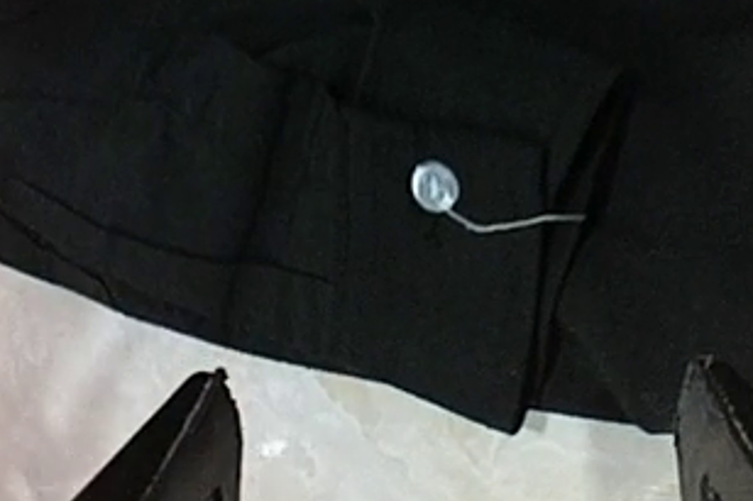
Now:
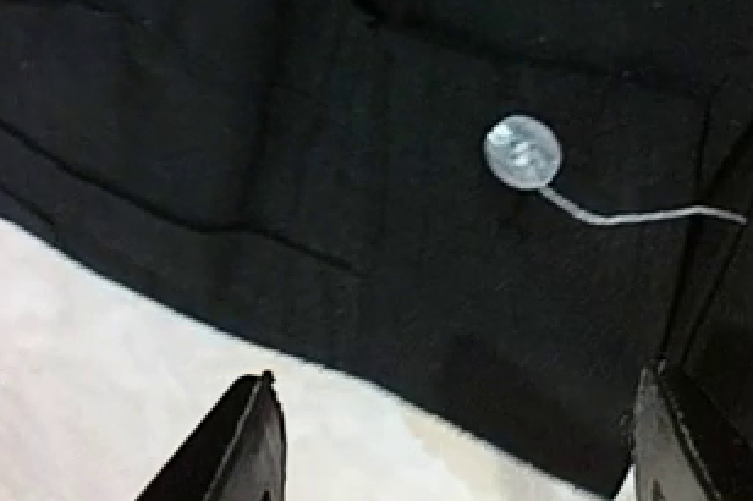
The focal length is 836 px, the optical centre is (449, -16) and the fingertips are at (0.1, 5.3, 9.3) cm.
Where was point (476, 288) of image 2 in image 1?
[411, 286]
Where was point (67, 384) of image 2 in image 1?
[93, 418]
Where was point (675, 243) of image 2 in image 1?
[535, 241]
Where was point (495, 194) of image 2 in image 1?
[419, 217]
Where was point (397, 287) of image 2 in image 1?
[358, 290]
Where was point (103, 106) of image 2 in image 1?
[143, 178]
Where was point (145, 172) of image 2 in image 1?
[174, 225]
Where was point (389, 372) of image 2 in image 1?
[356, 354]
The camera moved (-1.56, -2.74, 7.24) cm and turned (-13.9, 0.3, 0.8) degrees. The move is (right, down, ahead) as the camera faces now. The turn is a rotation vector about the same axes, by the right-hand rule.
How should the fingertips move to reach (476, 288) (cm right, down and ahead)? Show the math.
In image 1: (411, 286)
Lens distortion: small
With the camera's turn undone = (411, 286) rotated by (13.9, -0.3, -0.8) degrees = (411, 72)
Parallax in y = 72 − 288 = -216 px
Pixels from centre = 72 − (-16) = 88 px
Depth = (focal length × move down − pixels from centre × move ahead) / parallax = (836 × (-2.74) − 88 × 7.24) / (-216) = (-2290.64 − 637.12) / (-216) = -2927.76 / (-216) = 13.6 cm
Right of the camera ≈ 0.5 cm
Down from the camera ≈ 5.2 cm
From the fingertips = (right, down, depth) − fingertips = (0.5, 5.2, 13.6) − (0.1, 5.3, 9.3) = (0.4, -0.1, 4.3) cm
Between the fingers? no
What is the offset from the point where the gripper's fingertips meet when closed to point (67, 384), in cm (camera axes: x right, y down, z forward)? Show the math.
In image 1: (93, 418)
Lens distortion: noticeable, but triangulation still works here
With the camera's turn undone = (93, 418) rotated by (13.9, -0.3, -0.8) degrees = (124, 190)
Parallax in y = 190 − 384 = -194 px
Pixels from centre = 190 − (-16) = 206 px
Depth = (focal length × move down − pixels from centre × move ahead) / parallax = (836 × (-2.74) − 206 × 7.24) / (-194) = (-2290.64 − 1491.44) / (-194) = -3782.08 / (-194) = 19.5 cm
Right of the camera ≈ -10.5 cm
Down from the camera ≈ 11.0 cm
From the fingertips = (right, down, depth) − fingertips = (-10.5, 11.0, 19.5) − (0.1, 5.3, 9.3) = (-10.6, 5.7, 10.2) cm
Between the fingers? no
